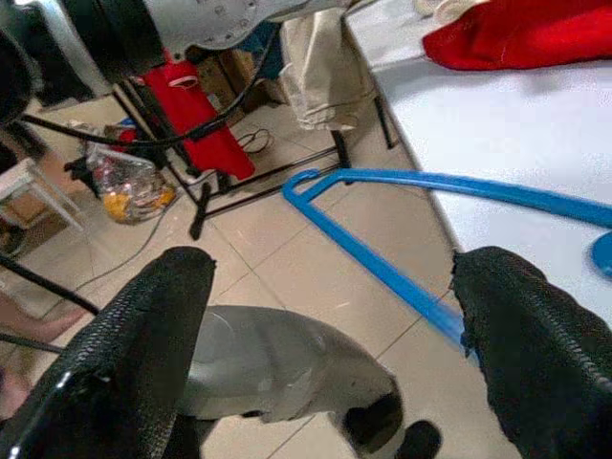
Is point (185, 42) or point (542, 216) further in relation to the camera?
point (185, 42)

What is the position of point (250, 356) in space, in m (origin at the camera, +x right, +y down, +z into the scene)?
(-0.042, 0.101, 0.296)

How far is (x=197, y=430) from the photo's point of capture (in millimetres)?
266

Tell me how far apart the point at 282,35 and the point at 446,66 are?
1.168 ft

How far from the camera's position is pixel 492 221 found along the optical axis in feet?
0.498

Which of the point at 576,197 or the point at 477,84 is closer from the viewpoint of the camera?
the point at 576,197

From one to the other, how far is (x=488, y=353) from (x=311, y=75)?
1.462 feet

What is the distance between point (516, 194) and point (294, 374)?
0.240 m

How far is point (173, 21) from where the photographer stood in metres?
0.207

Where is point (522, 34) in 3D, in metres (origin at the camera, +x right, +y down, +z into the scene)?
(0.122, -0.107, 0.210)

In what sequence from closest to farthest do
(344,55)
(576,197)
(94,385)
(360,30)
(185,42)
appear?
(94,385) → (576,197) → (185,42) → (360,30) → (344,55)

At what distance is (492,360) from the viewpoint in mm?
80

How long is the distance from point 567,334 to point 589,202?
0.317 ft

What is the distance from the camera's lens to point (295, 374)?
0.325 m

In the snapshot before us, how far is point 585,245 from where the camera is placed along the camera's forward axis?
12.8 centimetres

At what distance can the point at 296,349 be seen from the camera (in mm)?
337

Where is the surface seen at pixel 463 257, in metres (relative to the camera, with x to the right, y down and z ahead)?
(0.040, 0.008, 0.095)

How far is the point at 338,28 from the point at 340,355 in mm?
371

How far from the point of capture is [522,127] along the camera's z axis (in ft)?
0.601

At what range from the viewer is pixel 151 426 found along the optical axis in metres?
0.067

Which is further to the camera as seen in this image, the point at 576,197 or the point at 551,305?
the point at 576,197

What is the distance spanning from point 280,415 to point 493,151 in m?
0.280

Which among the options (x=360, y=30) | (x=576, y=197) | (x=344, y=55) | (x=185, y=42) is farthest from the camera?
(x=344, y=55)
